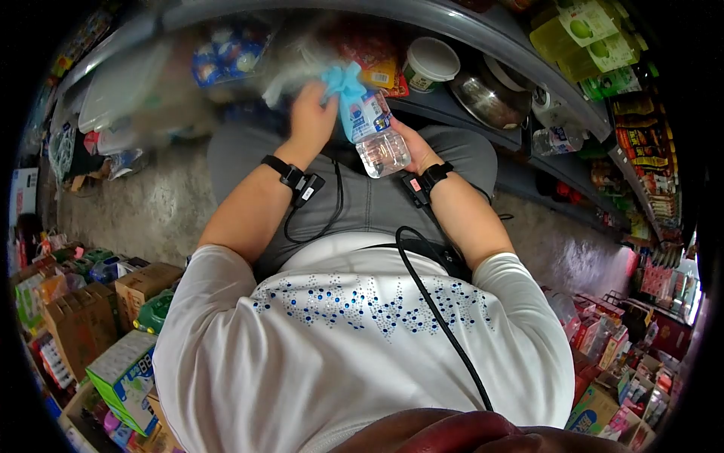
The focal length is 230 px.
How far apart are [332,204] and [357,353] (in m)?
0.316

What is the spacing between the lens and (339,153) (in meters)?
0.479

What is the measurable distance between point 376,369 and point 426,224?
353 millimetres

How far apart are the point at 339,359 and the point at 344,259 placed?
0.582 ft

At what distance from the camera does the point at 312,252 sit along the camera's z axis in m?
0.391

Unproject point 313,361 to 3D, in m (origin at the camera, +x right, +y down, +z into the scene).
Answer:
(-0.041, 0.101, 0.173)

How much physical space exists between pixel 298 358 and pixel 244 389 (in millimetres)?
56

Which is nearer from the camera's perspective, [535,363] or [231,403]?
[231,403]

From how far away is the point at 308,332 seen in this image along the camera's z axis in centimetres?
19.3

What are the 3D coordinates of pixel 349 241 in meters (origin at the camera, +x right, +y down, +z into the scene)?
(-0.023, 0.002, 0.401)

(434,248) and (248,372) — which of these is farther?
(434,248)

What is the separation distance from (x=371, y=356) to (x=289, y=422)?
9.4cm

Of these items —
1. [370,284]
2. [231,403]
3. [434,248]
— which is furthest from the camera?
[434,248]

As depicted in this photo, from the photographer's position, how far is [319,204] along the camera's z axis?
1.475 feet

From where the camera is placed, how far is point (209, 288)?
223mm

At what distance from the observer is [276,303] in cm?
20.5

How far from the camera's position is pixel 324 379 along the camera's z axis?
162 mm

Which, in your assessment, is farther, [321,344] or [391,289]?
[391,289]

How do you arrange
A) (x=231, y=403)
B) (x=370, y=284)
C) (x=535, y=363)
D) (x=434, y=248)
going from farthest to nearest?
1. (x=434, y=248)
2. (x=370, y=284)
3. (x=535, y=363)
4. (x=231, y=403)

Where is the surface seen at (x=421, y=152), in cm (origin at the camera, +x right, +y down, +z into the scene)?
(11.4, -17.4, 42.4)

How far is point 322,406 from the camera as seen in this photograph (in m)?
0.142

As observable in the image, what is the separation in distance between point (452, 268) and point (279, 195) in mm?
340

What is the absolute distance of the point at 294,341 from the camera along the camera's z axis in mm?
180
